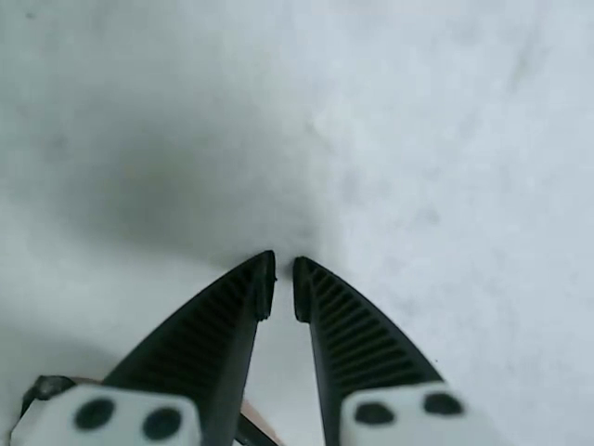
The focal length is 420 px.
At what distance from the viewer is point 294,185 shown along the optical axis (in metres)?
0.14

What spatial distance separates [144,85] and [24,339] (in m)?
0.12

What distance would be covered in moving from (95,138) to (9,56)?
31 millimetres

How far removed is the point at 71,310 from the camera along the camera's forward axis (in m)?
0.16

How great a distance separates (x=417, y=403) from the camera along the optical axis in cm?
7.8

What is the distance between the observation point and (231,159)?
13.1cm

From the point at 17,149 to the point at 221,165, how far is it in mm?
64

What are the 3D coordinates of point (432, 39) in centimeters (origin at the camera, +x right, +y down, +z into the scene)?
(3.4, -5.0, 11.4)

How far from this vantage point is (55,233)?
0.15 m

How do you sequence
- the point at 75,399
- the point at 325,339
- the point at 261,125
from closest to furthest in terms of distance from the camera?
the point at 75,399 → the point at 325,339 → the point at 261,125

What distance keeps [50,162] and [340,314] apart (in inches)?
4.07

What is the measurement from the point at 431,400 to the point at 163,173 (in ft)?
0.33

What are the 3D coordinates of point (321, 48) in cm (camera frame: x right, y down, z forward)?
(0.5, -4.8, 11.6)

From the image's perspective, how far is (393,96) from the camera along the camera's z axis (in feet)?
0.40

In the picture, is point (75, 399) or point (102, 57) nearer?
point (75, 399)

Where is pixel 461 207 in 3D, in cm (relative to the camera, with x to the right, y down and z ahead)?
(5.1, -0.5, 13.7)

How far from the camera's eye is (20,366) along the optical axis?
0.18m

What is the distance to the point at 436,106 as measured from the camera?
0.12 m

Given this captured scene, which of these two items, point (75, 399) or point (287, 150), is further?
point (287, 150)

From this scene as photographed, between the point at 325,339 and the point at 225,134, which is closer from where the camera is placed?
the point at 325,339

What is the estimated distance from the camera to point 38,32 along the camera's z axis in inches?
4.56

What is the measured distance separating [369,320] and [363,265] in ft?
0.15

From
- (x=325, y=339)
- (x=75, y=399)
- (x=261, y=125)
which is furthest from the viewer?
(x=261, y=125)
